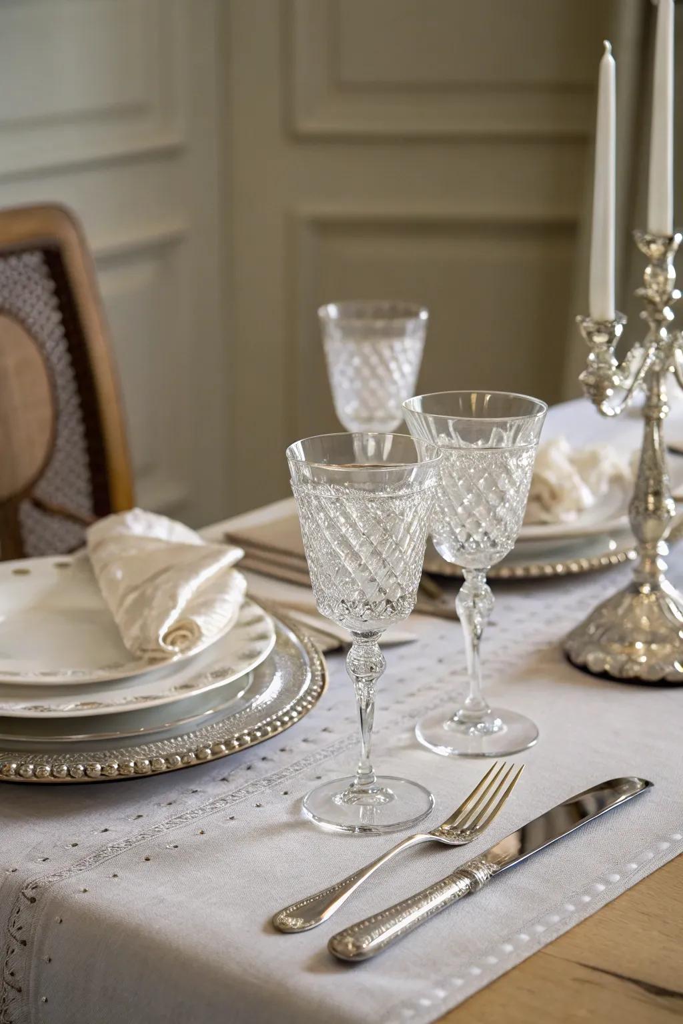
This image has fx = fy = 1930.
Estimate the folded napkin at <165, 583>'s real width, not how big it looks in the image.
Answer: I'd estimate 7.8 cm.
Give the depth of the white taper candle at <603, 195> relative to the camera.
Answer: Close to 111.8 cm.
I'd like the real length of the tall crystal water glass at <363, 587>, please.
Answer: Approximately 20.8 cm.
